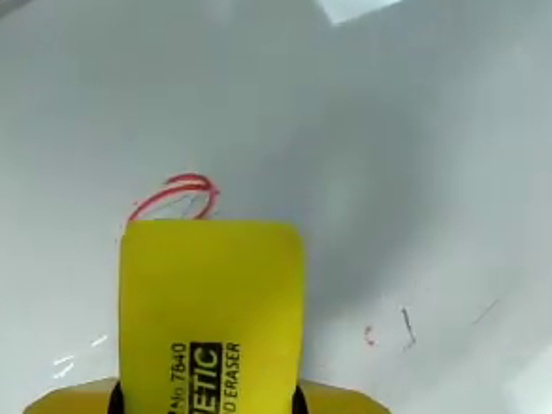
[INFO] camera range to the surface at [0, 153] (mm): 153
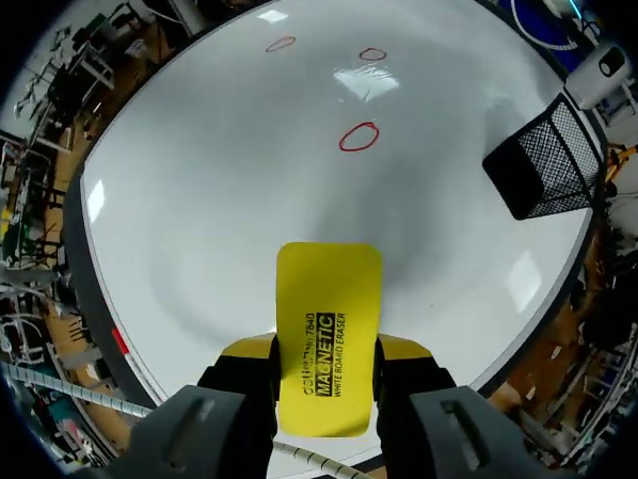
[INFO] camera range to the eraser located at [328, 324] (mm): 90
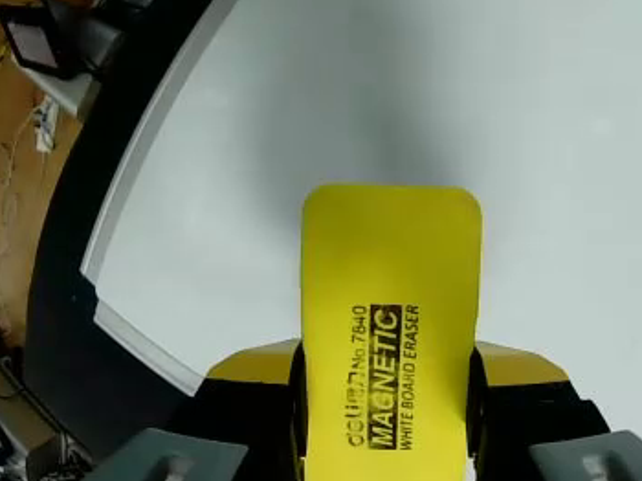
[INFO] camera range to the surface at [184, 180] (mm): 203
